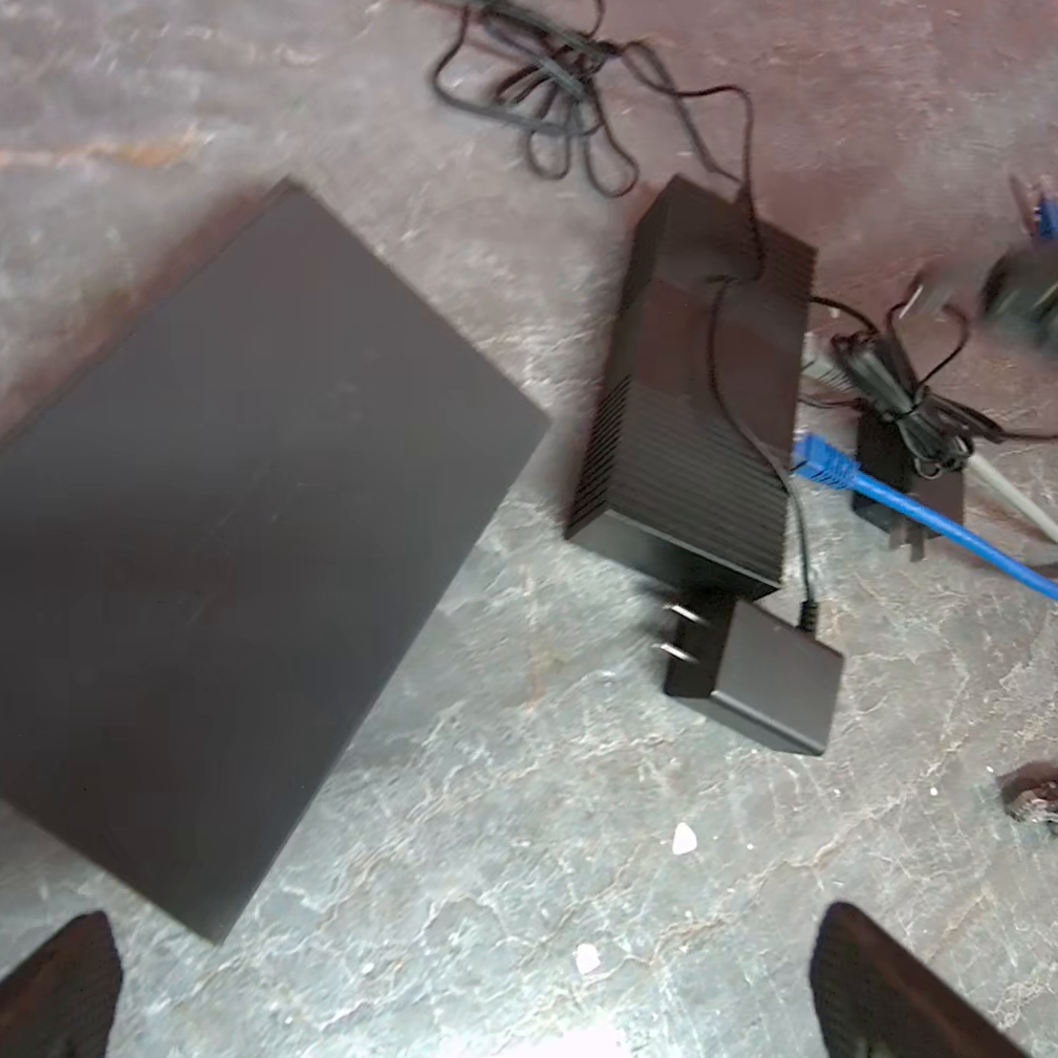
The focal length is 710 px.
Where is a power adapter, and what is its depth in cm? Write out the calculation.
Position in the image: (755, 673)
Edge pixels: (677, 631), (833, 713)
Apparent size = √((833 − 677)² + (713 − 631)²) = 176 px
Physical size ≈ 5.6 cm
Depth = focal length × physical size / apparent size = 710 × 5.6 / 176 = 22.6 cm
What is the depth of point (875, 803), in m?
0.27
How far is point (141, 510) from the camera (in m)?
0.17
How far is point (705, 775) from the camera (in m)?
0.24
